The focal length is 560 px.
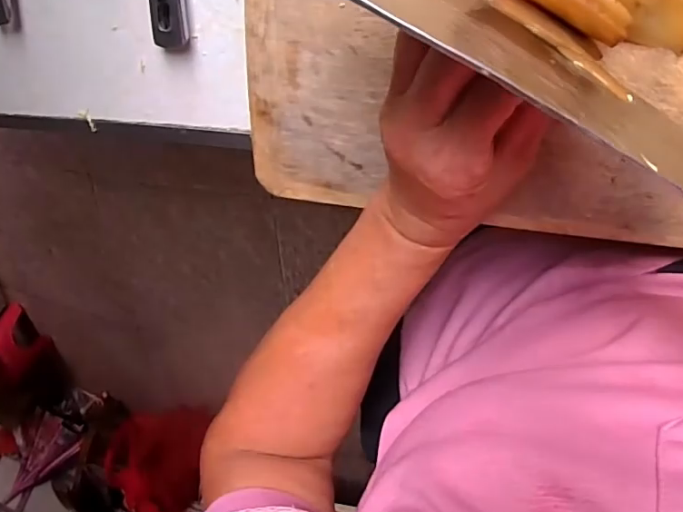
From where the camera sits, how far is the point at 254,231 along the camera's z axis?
1.527 metres

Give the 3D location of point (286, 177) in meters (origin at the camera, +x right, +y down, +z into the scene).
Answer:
(-0.033, -0.045, 0.330)

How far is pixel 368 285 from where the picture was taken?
28.5 cm

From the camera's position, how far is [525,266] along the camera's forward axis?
1.181ft

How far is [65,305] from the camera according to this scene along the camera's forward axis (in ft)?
6.741

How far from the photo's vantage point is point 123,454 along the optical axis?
81.65 inches

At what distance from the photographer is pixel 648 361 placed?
0.224 metres

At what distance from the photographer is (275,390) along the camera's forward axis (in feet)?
1.016

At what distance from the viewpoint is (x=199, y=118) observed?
13.66 inches

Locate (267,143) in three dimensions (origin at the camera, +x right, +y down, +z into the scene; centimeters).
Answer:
(-4.4, -6.2, 31.5)

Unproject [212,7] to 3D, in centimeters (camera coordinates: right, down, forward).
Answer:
(-8.2, -13.9, 29.9)

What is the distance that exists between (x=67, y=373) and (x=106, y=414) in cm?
26.2

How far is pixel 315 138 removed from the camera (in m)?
0.305

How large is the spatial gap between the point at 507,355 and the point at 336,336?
93 millimetres
